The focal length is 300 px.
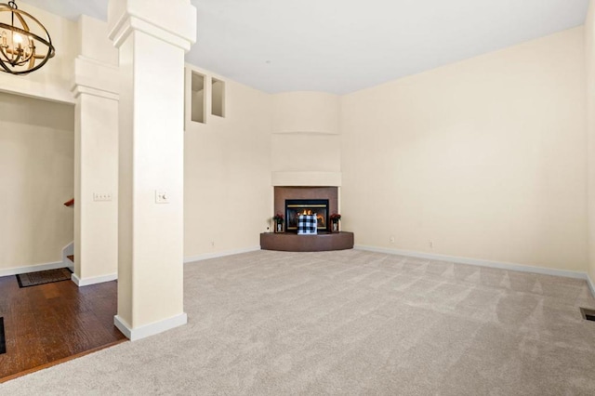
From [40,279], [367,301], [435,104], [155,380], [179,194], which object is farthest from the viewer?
[435,104]

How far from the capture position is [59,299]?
3.34 meters

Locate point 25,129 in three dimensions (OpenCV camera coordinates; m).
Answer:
(-4.08, -1.03, 4.51)

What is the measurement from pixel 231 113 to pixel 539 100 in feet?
17.2

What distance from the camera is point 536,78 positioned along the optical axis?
4520 millimetres

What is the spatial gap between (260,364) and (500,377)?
1529 millimetres

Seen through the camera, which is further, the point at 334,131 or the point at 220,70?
the point at 334,131

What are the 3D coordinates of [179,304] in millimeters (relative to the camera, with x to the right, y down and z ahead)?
(-1047, 948, 2676)

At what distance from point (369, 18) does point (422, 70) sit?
7.00 feet

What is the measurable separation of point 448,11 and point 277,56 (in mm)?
2594

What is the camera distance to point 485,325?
265 centimetres

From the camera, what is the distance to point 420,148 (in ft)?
18.9

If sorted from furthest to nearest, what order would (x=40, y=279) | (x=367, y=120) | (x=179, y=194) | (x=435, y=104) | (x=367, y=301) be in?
(x=367, y=120)
(x=435, y=104)
(x=40, y=279)
(x=367, y=301)
(x=179, y=194)

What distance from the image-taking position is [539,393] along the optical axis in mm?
1737

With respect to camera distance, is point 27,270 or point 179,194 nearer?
point 179,194

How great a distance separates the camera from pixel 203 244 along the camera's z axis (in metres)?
5.55

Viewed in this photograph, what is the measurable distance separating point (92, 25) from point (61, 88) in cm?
94

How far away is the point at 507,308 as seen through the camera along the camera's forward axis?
3.08m

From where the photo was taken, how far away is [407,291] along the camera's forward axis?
3.65m

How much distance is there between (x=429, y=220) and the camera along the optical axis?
5.62 metres

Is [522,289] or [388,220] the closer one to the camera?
[522,289]

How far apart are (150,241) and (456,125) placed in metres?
5.17

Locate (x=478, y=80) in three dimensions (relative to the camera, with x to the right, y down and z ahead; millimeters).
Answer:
(3039, -1976, 5051)
